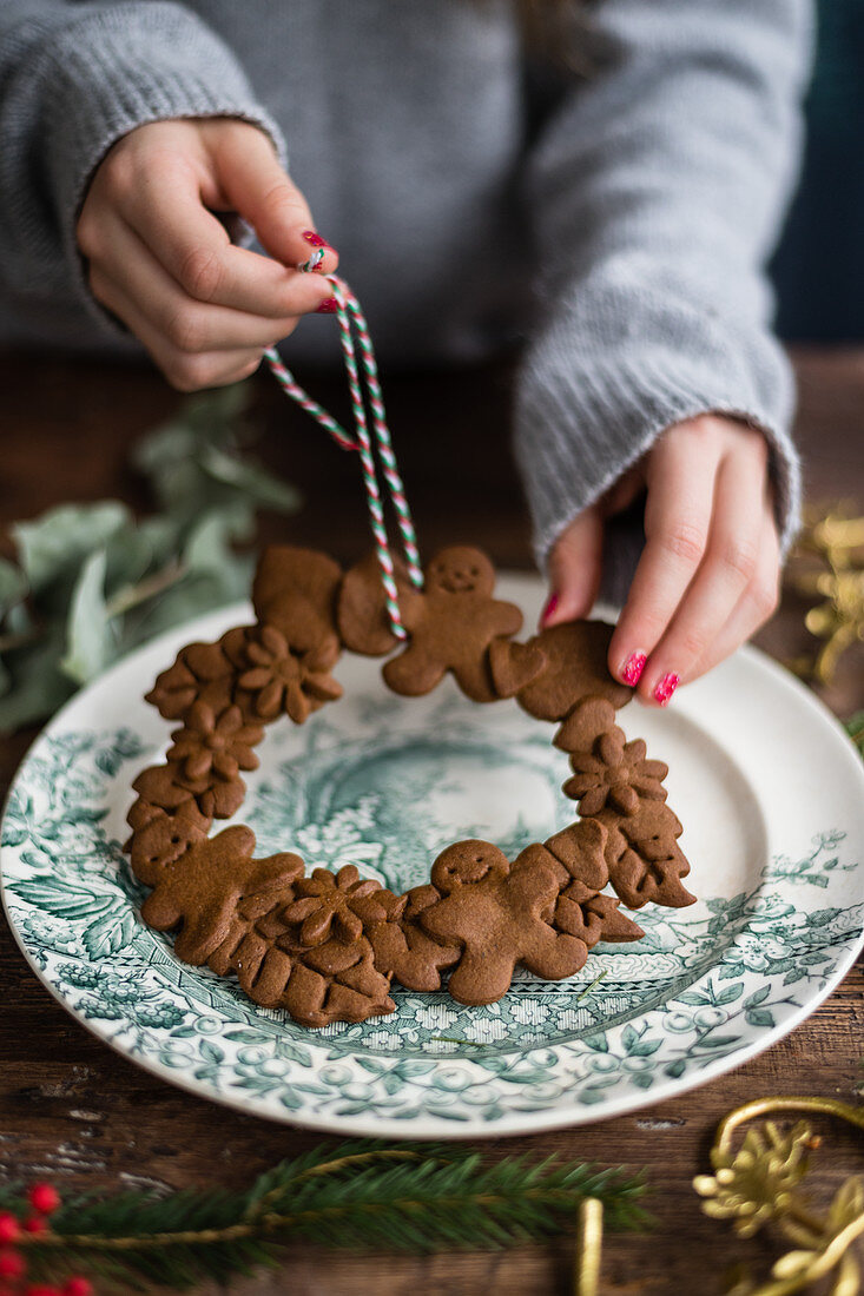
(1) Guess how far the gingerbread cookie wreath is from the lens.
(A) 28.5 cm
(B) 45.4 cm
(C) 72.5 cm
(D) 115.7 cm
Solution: B
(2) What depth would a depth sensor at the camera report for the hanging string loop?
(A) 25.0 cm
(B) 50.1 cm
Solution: B
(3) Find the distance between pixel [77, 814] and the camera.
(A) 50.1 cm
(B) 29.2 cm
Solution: A
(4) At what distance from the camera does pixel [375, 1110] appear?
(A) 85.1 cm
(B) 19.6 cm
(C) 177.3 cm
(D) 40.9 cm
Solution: D
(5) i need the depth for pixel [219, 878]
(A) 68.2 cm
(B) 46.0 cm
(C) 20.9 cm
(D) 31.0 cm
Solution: B
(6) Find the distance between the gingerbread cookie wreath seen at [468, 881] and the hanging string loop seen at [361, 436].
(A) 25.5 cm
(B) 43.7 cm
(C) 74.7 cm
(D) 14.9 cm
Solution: D
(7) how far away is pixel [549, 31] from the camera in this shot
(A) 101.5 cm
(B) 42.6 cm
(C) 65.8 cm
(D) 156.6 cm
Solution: C
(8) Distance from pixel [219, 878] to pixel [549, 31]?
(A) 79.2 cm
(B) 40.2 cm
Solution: B
